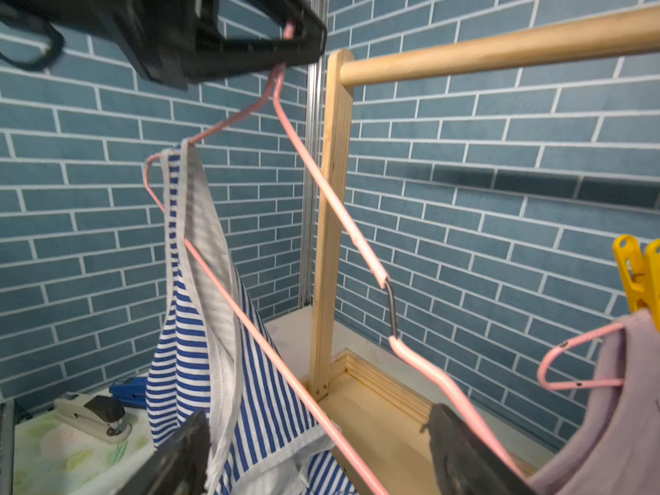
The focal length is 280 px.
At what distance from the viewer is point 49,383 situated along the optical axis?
530 mm

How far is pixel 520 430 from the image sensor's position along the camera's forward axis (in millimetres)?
589

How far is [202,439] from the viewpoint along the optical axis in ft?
0.275

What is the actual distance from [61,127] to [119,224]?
7.03 inches

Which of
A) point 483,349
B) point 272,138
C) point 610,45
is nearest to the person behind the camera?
point 610,45

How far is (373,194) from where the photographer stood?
0.770m

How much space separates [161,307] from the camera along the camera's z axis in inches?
26.03

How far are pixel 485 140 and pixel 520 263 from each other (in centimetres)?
23.4

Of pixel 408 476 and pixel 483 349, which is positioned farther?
pixel 483 349

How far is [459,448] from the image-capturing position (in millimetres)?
75

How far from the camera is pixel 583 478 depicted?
0.750 ft

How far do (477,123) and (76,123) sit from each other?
0.747m

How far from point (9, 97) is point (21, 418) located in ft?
1.747

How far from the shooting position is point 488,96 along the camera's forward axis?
575mm

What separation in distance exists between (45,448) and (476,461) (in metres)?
0.668

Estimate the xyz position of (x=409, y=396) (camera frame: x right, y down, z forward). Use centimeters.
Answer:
(15.8, 28.0, 57.0)

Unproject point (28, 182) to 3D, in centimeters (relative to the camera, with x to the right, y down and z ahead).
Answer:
(-51.1, -10.2, 45.0)

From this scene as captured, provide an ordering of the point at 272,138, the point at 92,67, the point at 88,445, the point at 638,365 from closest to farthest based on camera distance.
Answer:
the point at 638,365
the point at 88,445
the point at 92,67
the point at 272,138

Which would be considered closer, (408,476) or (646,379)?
(646,379)

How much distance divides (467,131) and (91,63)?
70.8 cm

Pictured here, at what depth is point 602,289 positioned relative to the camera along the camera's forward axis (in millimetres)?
493

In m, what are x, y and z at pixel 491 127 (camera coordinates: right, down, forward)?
(0.310, -0.217, 0.578)

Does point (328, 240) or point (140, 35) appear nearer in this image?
point (140, 35)
